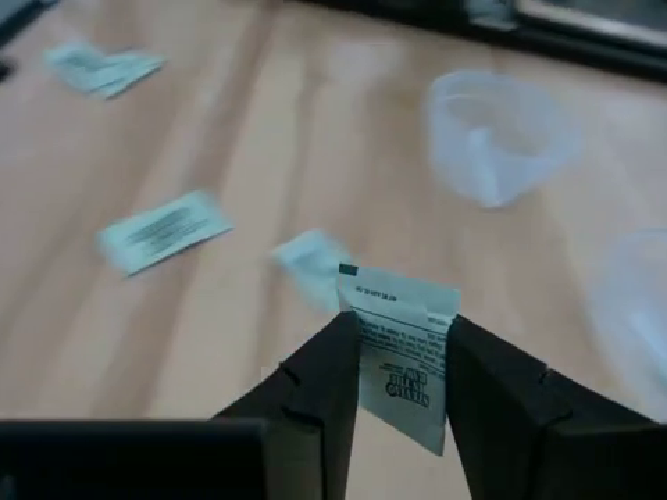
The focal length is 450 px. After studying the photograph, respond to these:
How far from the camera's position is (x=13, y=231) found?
9.32 inches

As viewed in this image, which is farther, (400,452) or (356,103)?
(356,103)

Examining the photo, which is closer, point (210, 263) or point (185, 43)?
point (210, 263)

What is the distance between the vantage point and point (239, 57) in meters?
0.38

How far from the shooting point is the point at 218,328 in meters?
0.22

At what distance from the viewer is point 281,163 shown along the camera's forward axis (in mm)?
307

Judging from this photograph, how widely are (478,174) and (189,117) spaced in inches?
8.09

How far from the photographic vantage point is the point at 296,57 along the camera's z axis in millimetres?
400

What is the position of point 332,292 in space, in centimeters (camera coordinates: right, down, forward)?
(0.0, 2.3, 24.7)

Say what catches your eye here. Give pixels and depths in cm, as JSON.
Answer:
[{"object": "held sachet", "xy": [399, 356], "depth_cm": 9.9}]

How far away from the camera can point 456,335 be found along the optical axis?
0.294 feet

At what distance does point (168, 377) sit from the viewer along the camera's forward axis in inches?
7.98

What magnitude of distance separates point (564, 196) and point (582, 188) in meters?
0.03

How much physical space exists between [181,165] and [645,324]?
308mm

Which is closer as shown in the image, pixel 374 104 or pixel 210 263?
pixel 210 263

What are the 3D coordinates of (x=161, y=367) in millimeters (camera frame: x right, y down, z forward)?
(-77, 53, 205)

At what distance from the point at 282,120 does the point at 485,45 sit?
29.0 cm

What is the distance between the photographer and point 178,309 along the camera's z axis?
225mm
